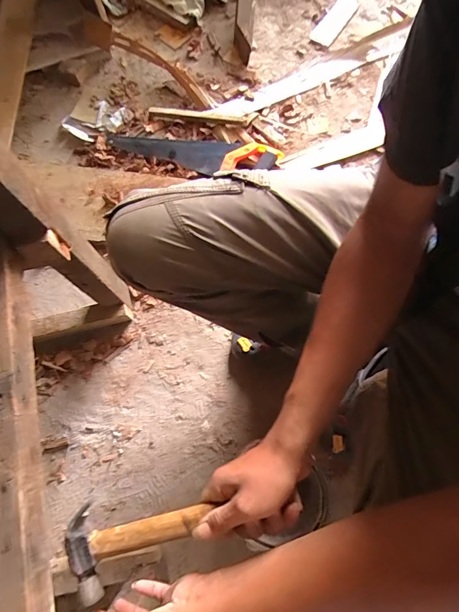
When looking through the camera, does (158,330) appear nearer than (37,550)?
No

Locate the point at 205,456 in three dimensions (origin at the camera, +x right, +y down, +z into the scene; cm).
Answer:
(-4.6, 29.6, 69.1)

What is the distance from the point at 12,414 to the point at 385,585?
37.2cm

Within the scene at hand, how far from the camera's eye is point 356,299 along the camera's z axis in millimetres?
342

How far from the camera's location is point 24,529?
344 millimetres

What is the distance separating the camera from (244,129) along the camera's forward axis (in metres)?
0.904

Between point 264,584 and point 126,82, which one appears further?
point 126,82

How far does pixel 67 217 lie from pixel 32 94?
1.303 feet

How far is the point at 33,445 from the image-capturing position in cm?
38.1

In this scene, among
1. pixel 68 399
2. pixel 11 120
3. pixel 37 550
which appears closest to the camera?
pixel 37 550

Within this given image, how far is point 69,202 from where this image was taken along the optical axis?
829 millimetres

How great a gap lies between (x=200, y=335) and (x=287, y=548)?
1.604 feet

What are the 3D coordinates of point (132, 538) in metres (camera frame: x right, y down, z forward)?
(-0.100, 0.239, 0.362)

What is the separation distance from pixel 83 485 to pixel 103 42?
1072 millimetres

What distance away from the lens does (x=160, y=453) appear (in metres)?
0.700

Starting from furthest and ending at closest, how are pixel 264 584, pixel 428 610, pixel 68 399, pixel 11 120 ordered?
pixel 11 120
pixel 68 399
pixel 264 584
pixel 428 610

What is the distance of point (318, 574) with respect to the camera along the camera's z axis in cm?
28.6

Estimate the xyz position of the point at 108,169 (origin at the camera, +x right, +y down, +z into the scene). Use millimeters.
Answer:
(-297, -335, 863)

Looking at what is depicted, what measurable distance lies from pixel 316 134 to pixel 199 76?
14.52 inches

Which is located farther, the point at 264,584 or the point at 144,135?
the point at 144,135

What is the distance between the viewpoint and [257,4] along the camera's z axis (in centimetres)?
98.9

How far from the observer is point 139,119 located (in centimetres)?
93.7

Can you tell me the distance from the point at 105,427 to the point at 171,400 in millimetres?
141
